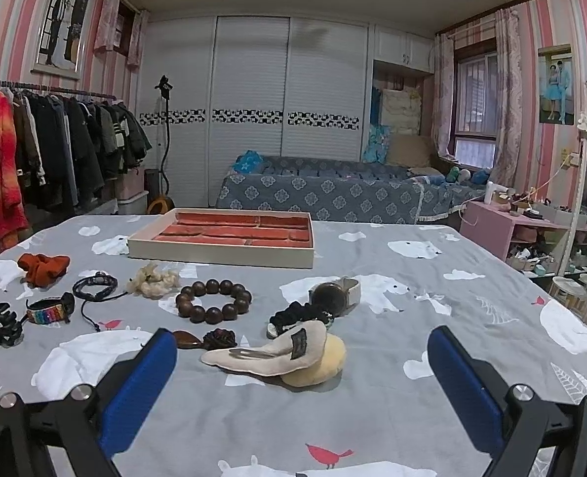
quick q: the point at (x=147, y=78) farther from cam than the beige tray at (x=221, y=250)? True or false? true
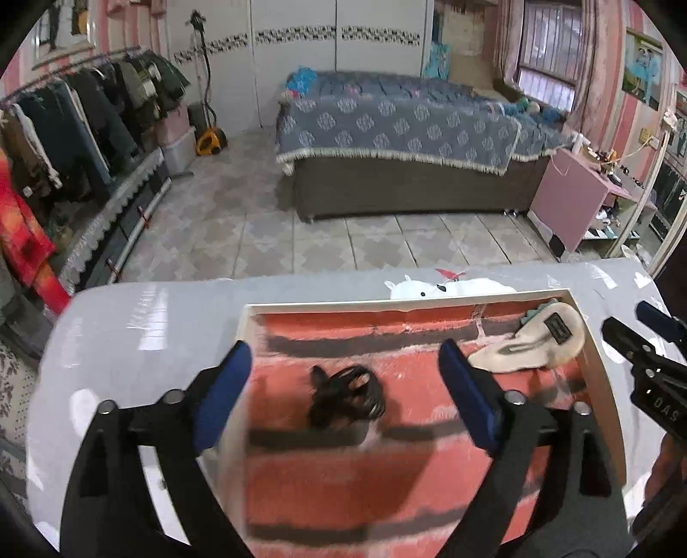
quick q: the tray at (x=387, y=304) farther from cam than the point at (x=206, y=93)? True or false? false
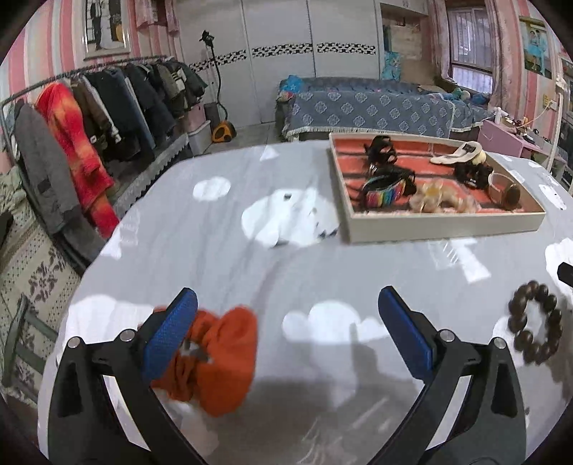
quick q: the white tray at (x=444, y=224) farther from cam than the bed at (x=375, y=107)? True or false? false
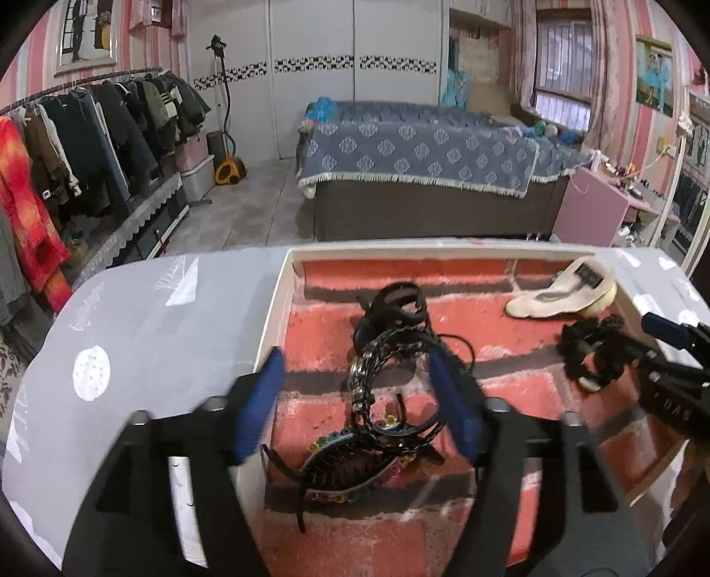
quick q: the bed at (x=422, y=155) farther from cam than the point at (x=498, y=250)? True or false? true
